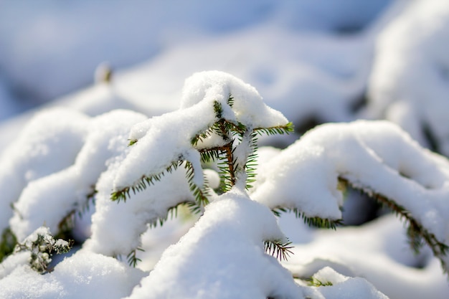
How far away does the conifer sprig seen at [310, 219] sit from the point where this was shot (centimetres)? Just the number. 77.1
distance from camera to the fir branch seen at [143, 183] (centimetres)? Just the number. 63.6
